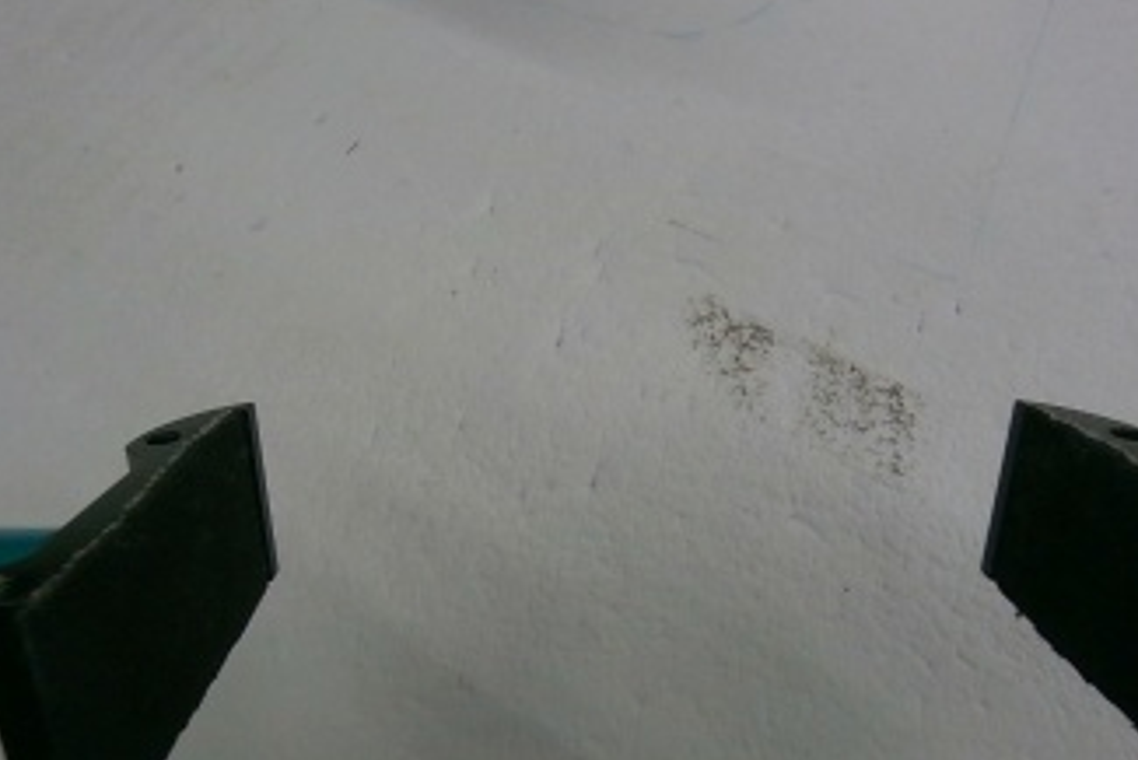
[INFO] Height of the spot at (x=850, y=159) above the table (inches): 0.0
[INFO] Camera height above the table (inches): 5.4
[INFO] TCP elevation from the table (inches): 1.4
